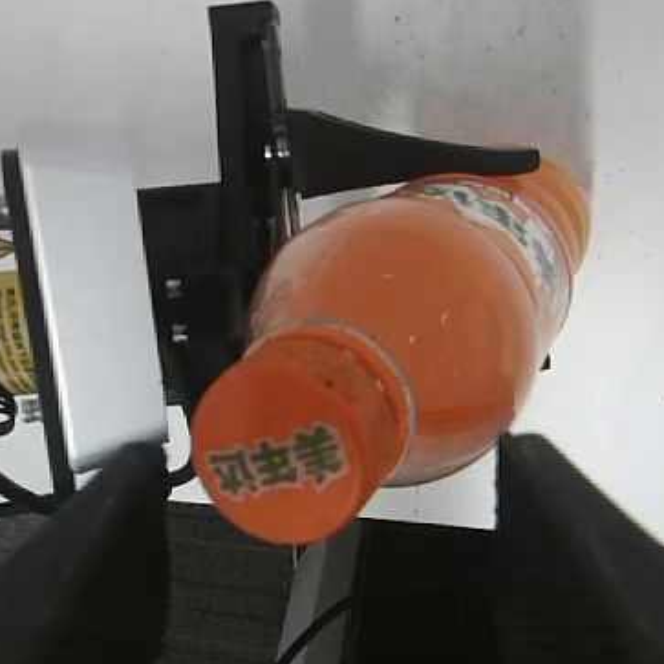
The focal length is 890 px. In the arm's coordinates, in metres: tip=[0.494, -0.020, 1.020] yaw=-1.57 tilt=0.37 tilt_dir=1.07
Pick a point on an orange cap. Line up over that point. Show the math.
Orange cap: at (302, 428)
Spot straight below the gripper: (362, 459)
Error right in the picture ~ -0.009 m
Error up in the picture ~ 0.005 m
Picture right, in the arm's axes = (cos(yaw), sin(yaw)) = (cos(-1.57), sin(-1.57)) = (0.001, -1.000)
Picture up, in the arm's axes = (-sin(yaw), cos(yaw)) = (1.000, 0.001)
Move = error right * picture right + error up * picture up = -0.009 * (0.001, -1.000) + 0.005 * (1.000, 0.001) = (0.005, 0.009) m
Target = tip + move = (0.494, -0.020) + (0.005, 0.009) = (0.499, -0.011) m
Length of the move = sqrt(0.005**2 + 0.009**2) = 0.010 m
Lined up before moving (within 0.02 m)? 0.010 < 0.02, so yes
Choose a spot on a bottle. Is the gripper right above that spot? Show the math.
Bottle: at (406, 319)
Spot straight below the gripper: (362, 459)
Error right in the picture ~ 0.000 m
Error up in the picture ~ 0.015 m
Picture right, in the arm's axes = (cos(yaw), sin(yaw)) = (cos(-1.57), sin(-1.57)) = (0.001, -1.000)
Picture up, in the arm's axes = (-sin(yaw), cos(yaw)) = (1.000, 0.001)
Move = error right * picture right + error up * picture up = 0.000 * (0.001, -1.000) + 0.015 * (1.000, 0.001) = (0.015, 0.000) m
Target = tip + move = (0.494, -0.020) + (0.015, 0.000) = (0.509, -0.020) m
Length of the move = sqrt(0.015**2 + 0.000**2) = 0.015 m
Lined up (within 0.02 m)? 0.015 < 0.02, so yes
